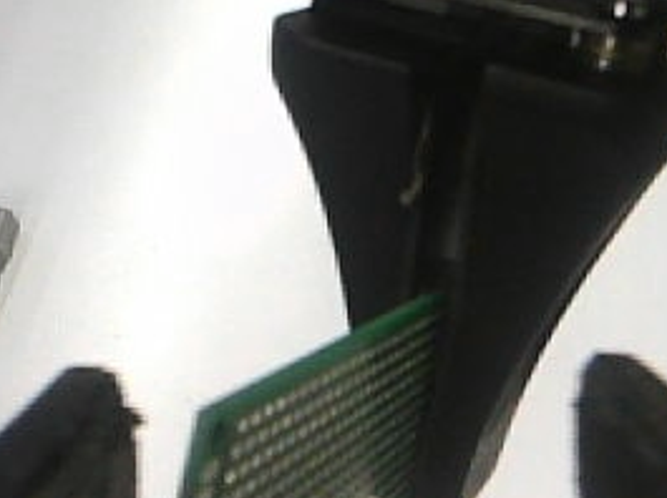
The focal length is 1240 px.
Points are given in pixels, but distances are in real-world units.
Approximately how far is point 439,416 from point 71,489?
0.084 meters

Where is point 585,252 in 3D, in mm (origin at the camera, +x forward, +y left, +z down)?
(151, -31, 0)

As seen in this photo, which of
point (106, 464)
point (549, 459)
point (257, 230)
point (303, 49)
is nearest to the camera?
point (106, 464)

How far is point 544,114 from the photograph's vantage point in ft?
0.469

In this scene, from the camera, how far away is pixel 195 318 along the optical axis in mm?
371

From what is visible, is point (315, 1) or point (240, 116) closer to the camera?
point (315, 1)

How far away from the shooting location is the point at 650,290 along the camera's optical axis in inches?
13.93

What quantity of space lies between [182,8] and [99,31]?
31mm

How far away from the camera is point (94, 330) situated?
0.373 metres

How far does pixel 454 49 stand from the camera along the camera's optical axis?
0.152 meters

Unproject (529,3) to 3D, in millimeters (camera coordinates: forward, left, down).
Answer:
(148, -24, -30)

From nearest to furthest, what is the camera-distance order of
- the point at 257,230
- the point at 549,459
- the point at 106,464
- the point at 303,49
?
the point at 106,464 → the point at 303,49 → the point at 549,459 → the point at 257,230

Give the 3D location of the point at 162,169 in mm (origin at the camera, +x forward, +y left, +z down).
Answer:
(401, 56, -26)

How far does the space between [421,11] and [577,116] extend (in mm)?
25

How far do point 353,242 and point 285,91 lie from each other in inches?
0.90

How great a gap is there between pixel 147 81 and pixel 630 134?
0.301 meters

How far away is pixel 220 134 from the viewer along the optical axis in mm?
405

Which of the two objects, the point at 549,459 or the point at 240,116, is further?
the point at 240,116

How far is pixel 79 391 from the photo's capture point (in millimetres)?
107

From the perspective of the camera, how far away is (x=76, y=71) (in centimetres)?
42.8

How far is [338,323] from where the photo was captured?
1.191 feet

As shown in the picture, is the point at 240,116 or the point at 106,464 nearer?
the point at 106,464

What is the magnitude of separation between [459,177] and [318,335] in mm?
208
